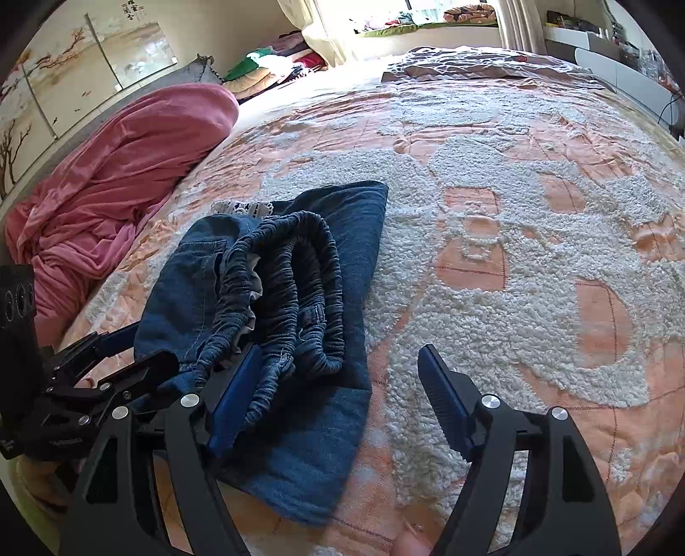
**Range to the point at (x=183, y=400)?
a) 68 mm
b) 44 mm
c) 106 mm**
a) 68 mm

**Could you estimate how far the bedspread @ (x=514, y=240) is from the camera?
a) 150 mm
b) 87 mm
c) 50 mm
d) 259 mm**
a) 150 mm

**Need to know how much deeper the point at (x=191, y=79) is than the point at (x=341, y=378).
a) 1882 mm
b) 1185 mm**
b) 1185 mm

